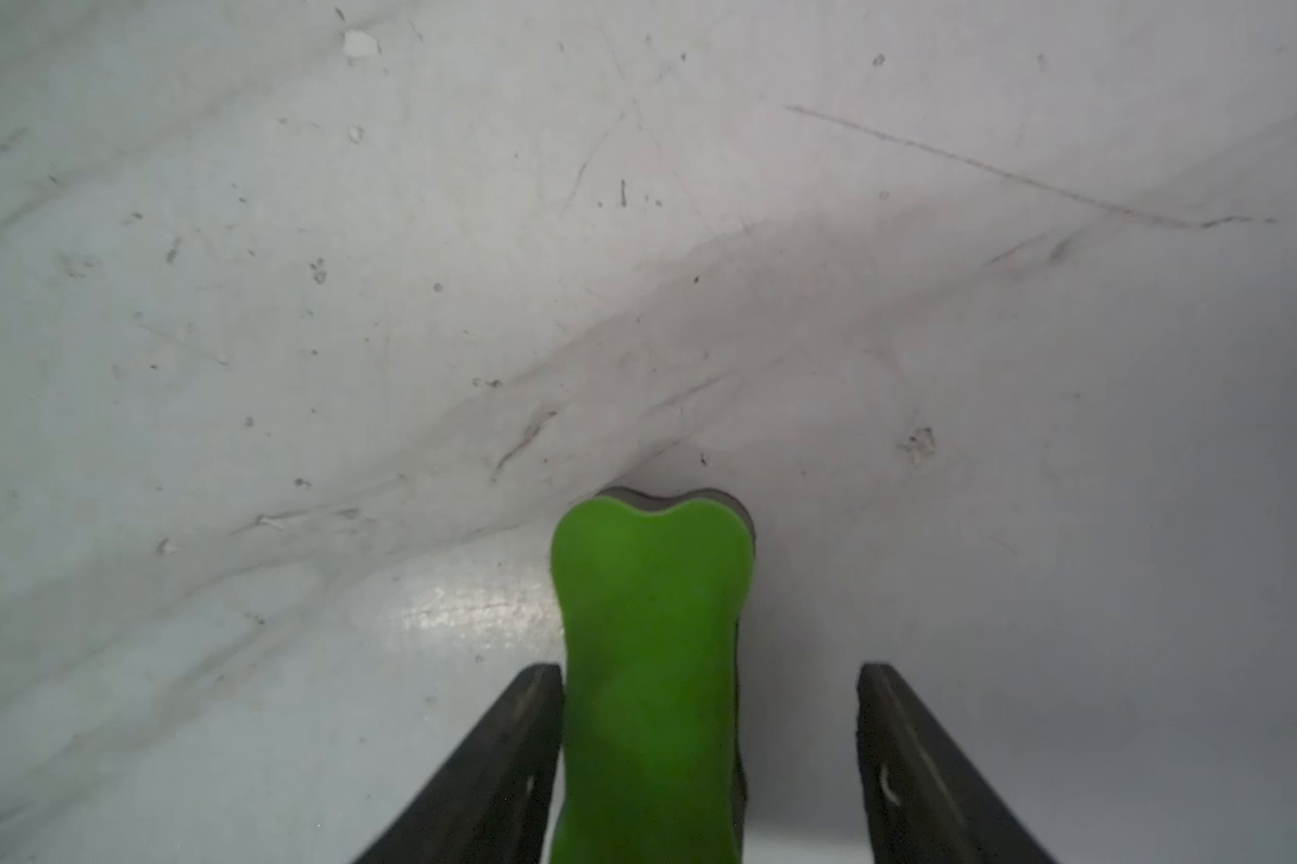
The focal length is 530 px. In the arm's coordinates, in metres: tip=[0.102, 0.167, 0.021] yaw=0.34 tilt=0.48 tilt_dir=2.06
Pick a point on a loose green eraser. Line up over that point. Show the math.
Loose green eraser: pixel (652, 657)
Going straight down, the gripper lands at: (712, 694)
Gap right in the picture ≈ -0.010 m
Gap up in the picture ≈ 0.009 m
Picture right, in the arm's axes = (cos(yaw), sin(yaw)) = (cos(0.34), sin(0.34)) = (0.943, 0.333)
Picture up, in the arm's axes = (-sin(yaw), cos(yaw)) = (-0.333, 0.943)
Move = gap right × picture right + gap up × picture up = -0.010 × (0.943, 0.333) + 0.009 × (-0.333, 0.943) = (-0.012, 0.005) m
Target = tip + move = (0.102, 0.167) + (-0.012, 0.005) = (0.090, 0.172) m
Distance to move = √((-0.012)² + 0.005²) = 0.013 m
Lined up before moving (within 0.02 m)? 0.013 < 0.02, so yes
